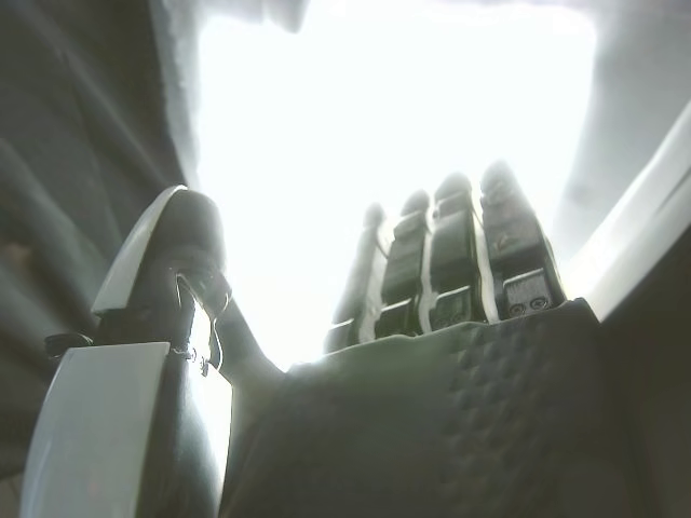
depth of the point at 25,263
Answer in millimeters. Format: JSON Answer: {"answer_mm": 548}
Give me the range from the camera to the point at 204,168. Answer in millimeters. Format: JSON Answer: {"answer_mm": 532}
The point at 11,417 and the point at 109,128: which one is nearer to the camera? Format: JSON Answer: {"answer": "point at 109,128"}
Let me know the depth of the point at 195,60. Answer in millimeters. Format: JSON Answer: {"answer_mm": 437}
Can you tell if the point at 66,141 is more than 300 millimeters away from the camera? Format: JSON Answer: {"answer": true}
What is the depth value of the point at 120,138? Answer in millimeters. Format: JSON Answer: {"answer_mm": 512}
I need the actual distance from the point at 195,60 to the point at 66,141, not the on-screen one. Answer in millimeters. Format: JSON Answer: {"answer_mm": 236}
